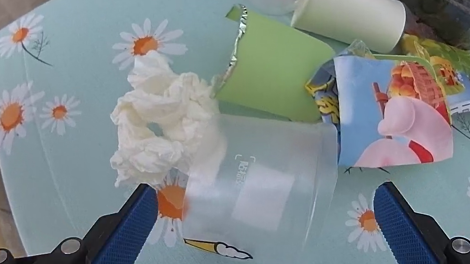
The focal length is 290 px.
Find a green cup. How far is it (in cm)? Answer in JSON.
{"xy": [274, 59], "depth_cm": 17.4}
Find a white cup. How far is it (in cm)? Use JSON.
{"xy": [342, 13], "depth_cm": 21.1}
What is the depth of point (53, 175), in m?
0.156
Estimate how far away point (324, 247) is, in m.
0.161
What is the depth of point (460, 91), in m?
0.204
